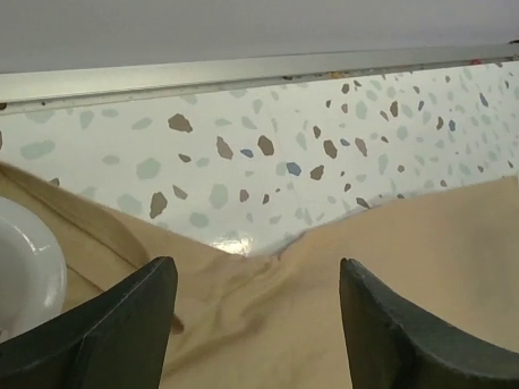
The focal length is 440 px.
What distance is the white basket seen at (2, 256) from the robot's fingertips?
(a) 11.6cm
(b) 5.6cm
(c) 2.7cm
a
How much space is there between your fingertips and the tan cloth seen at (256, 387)?
(a) 9.9cm
(b) 14.7cm
(c) 32.5cm
(d) 21.9cm
d
